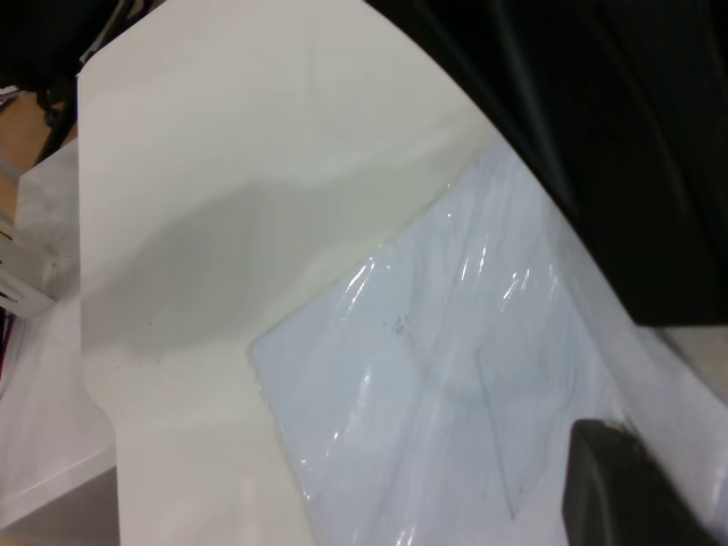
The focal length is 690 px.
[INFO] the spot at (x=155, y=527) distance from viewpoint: 36.4 cm
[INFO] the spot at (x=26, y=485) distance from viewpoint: 87.9 cm
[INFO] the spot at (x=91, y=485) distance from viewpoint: 83.8 cm
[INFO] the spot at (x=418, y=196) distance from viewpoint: 38.0 cm
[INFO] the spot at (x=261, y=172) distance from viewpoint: 45.8 cm
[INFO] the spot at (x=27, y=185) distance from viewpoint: 128.5 cm
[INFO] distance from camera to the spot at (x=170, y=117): 54.5 cm
